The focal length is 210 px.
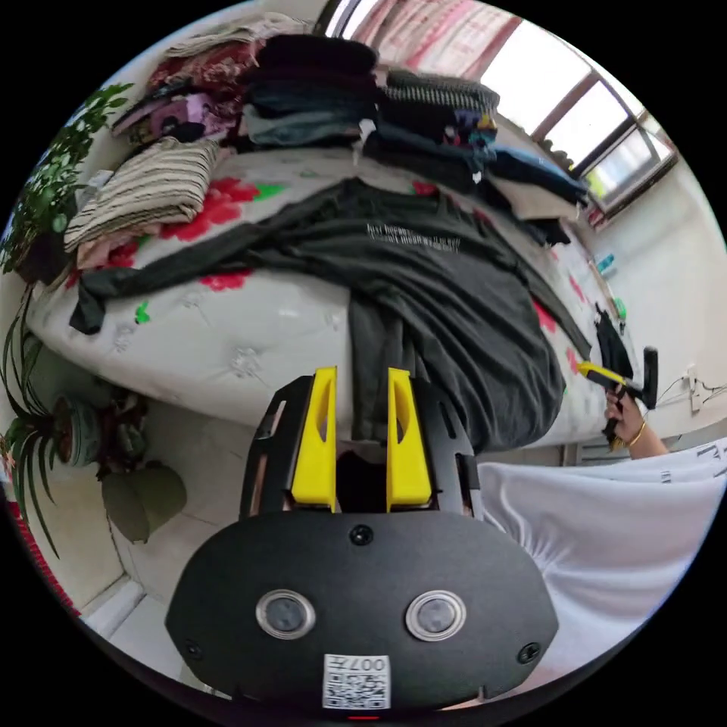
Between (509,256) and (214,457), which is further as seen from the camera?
(214,457)

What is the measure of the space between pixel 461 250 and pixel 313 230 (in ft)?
1.071

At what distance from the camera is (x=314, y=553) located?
0.134 ft

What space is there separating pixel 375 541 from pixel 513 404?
0.378 metres

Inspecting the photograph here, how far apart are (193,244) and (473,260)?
54.8cm

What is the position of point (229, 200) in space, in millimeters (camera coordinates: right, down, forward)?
(-280, -340, 294)

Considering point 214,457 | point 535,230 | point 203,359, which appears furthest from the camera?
point 214,457

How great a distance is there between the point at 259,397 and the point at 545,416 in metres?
0.514

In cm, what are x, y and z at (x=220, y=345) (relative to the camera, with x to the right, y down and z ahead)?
(-18.1, -2.8, 22.7)

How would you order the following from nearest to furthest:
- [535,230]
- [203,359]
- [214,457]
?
[203,359]
[535,230]
[214,457]

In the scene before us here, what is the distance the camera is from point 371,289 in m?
0.301

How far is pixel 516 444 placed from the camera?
0.321 meters

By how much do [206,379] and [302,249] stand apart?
0.753 ft

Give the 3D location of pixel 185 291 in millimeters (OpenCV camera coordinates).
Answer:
(-263, -110, 228)

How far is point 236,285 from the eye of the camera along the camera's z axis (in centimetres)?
25.5

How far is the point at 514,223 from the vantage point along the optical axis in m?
0.595

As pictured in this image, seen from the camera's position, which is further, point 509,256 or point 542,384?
point 509,256

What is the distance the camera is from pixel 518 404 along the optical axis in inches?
12.81

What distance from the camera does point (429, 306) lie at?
0.330 metres

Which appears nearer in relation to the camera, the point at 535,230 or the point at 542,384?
the point at 542,384

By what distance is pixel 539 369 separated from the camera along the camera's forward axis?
0.363 m

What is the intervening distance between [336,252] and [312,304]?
0.098 metres

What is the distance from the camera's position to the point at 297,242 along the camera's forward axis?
28.9 cm
